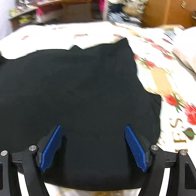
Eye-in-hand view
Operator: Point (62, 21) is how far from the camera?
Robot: about 132.4cm
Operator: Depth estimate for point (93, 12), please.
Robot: about 113.7cm
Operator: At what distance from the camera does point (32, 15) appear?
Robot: about 110.5cm
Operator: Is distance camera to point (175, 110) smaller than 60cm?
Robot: yes
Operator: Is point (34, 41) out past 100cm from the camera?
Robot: no
